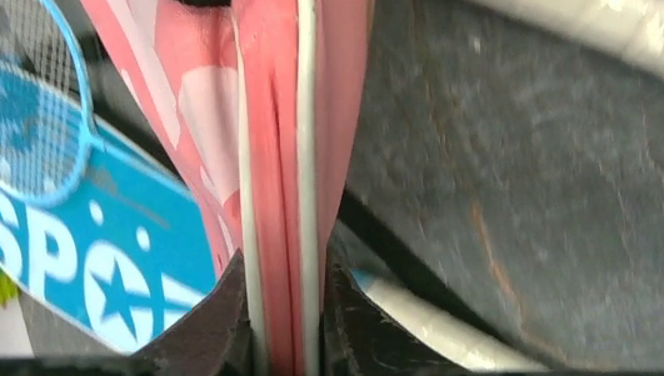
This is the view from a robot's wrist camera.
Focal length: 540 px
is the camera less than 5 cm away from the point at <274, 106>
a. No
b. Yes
a.

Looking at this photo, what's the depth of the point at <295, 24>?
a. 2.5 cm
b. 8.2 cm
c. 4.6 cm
b.

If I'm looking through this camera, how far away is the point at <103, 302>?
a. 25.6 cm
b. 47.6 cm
b.

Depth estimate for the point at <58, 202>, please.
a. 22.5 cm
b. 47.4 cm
b.

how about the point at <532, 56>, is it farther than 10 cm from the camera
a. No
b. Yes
b.

